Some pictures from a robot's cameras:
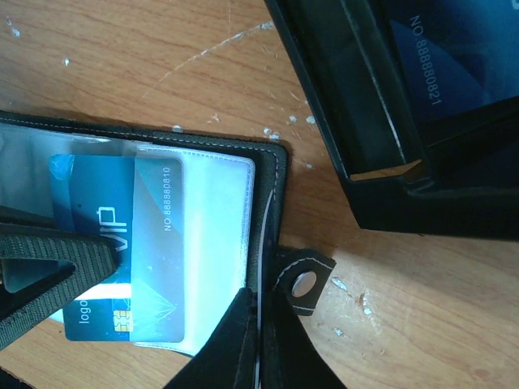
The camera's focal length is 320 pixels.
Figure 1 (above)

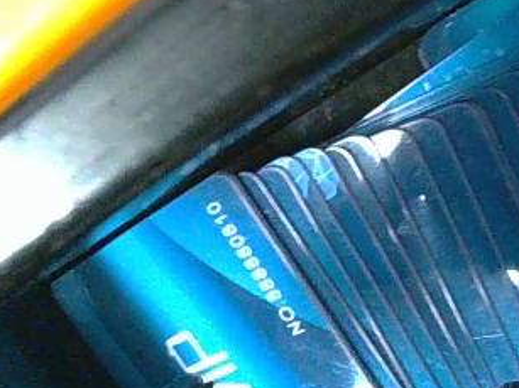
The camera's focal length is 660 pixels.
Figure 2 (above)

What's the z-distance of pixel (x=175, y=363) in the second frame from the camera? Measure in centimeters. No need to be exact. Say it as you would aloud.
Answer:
thirteen centimetres
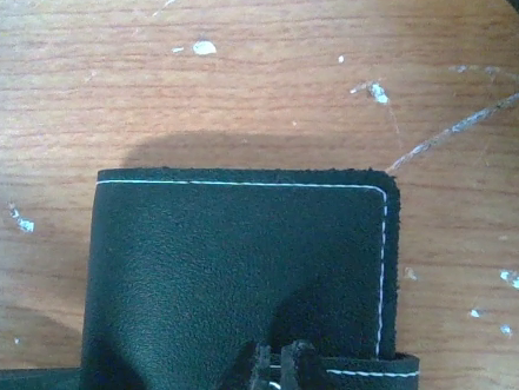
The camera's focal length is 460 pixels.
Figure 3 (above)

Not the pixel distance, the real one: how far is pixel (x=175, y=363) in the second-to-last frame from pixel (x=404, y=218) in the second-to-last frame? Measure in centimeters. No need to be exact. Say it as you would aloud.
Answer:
five centimetres
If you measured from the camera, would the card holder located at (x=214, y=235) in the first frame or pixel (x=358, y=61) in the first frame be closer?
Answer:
pixel (x=358, y=61) in the first frame
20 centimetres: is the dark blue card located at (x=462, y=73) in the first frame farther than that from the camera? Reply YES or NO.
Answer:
NO
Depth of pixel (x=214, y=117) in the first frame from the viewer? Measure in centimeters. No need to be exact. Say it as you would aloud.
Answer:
thirteen centimetres
